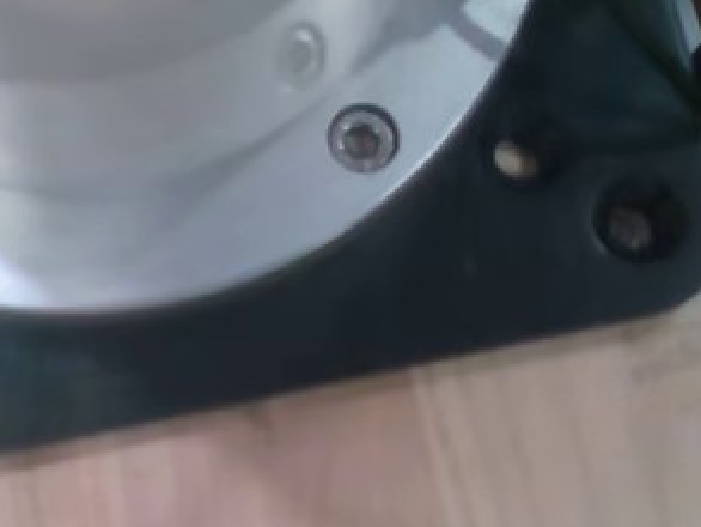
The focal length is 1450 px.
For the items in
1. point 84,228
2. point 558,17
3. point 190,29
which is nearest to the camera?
point 190,29

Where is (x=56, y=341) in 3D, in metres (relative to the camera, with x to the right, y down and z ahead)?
(-0.037, 0.010, 0.180)

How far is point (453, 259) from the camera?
18.6 cm

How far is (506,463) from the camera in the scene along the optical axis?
0.612 ft

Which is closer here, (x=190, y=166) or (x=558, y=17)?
(x=190, y=166)

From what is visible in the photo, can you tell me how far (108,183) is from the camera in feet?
0.560

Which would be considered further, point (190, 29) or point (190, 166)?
point (190, 166)

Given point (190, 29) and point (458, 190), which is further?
point (458, 190)

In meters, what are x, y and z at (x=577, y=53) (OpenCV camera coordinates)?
(0.029, -0.027, 0.194)

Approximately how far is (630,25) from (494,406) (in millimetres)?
50

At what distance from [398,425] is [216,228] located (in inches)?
1.40

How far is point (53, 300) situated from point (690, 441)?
8.2 centimetres

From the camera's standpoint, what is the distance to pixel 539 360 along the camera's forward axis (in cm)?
19.0

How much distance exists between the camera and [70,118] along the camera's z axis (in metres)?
0.161

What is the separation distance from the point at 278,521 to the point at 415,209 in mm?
43

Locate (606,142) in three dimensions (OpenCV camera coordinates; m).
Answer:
(0.033, -0.015, 0.191)

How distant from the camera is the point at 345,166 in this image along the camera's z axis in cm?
17.7

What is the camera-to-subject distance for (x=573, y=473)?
7.36 inches

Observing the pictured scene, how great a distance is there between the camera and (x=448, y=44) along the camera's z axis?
181mm

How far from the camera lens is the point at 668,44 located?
0.192 metres

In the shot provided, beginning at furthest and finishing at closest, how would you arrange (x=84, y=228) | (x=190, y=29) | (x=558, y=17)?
(x=558, y=17) → (x=84, y=228) → (x=190, y=29)

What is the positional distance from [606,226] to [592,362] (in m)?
0.018

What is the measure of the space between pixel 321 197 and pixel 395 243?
15 mm
